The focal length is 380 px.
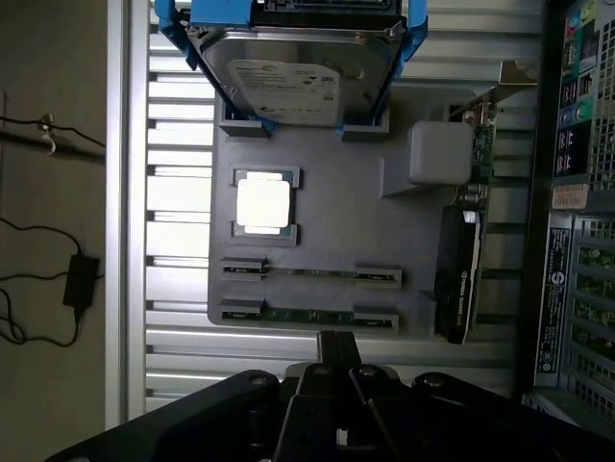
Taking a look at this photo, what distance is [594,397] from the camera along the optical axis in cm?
26.9

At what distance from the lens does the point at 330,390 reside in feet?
0.32

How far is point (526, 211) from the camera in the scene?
31.7 cm

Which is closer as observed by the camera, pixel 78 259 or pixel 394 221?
pixel 394 221

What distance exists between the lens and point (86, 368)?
1.24 m

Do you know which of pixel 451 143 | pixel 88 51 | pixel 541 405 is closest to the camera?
pixel 451 143

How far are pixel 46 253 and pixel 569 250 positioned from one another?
1397 millimetres

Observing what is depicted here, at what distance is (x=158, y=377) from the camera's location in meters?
0.34

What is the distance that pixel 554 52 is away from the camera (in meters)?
0.29

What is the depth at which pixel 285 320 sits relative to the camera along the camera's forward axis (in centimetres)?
30.9

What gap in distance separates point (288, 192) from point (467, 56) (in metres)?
0.19

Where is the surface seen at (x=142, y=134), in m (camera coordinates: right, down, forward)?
(-0.143, -0.088, 0.327)

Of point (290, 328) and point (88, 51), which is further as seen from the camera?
point (88, 51)

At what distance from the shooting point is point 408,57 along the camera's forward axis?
0.18 metres

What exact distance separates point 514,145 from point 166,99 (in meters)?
0.30

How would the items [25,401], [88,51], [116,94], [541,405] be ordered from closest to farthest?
[541,405]
[116,94]
[88,51]
[25,401]

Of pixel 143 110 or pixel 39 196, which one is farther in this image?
pixel 39 196

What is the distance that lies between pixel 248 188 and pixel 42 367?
4.415 ft

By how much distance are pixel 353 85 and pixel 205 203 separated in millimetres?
169

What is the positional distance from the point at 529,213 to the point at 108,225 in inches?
14.00

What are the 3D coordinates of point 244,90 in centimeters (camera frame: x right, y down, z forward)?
(-3.8, -8.9, 23.3)

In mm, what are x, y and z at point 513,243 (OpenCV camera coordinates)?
(176, 6, 319)

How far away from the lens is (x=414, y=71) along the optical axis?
0.32 m
